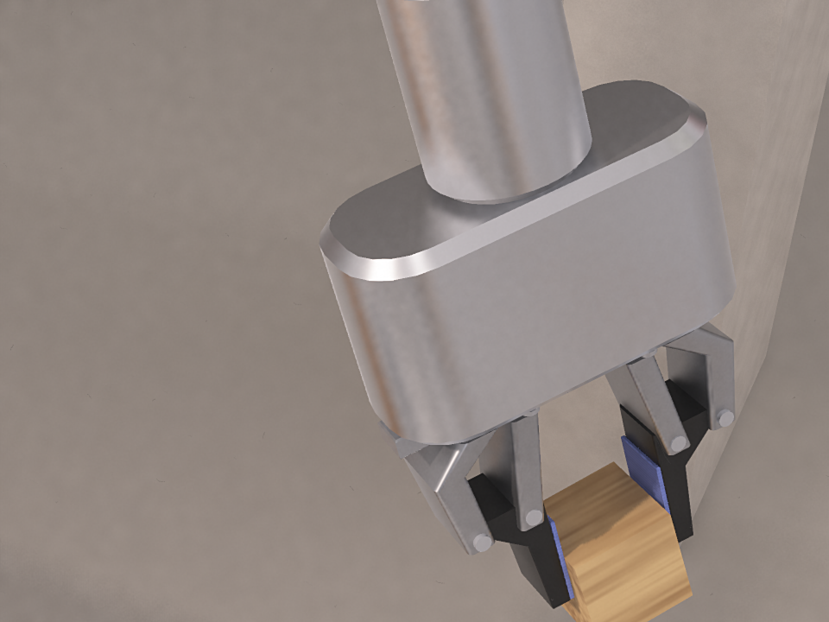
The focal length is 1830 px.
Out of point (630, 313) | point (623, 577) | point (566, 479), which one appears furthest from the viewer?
point (566, 479)

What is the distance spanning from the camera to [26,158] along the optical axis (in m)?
2.23

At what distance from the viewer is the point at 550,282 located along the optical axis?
42.9 centimetres

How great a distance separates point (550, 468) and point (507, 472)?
51.85 inches

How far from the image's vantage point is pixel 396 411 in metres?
0.44

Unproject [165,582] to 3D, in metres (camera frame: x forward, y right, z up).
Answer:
(1.727, -0.235, -0.256)

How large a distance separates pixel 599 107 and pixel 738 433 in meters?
1.50

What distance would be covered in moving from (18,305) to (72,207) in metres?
0.18

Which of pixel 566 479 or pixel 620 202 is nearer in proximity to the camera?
pixel 620 202

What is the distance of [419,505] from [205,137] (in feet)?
2.19

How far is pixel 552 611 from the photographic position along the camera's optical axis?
5.640ft

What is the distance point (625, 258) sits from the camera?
435 millimetres

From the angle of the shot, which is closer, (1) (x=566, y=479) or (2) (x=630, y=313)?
(2) (x=630, y=313)

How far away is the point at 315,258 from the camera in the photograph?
6.898ft

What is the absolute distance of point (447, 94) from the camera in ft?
1.33

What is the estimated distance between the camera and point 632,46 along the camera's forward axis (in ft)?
4.77

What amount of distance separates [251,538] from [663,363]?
43.9 centimetres

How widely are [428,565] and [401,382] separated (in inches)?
52.91

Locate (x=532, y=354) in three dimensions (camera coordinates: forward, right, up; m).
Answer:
(0.435, 0.028, -0.010)

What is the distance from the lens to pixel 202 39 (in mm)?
2445

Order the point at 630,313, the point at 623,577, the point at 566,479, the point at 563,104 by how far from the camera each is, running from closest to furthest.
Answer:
the point at 563,104 < the point at 630,313 < the point at 623,577 < the point at 566,479

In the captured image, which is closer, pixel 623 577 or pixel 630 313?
pixel 630 313

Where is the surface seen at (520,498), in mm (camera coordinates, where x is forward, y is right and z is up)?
(466, 27, -48)
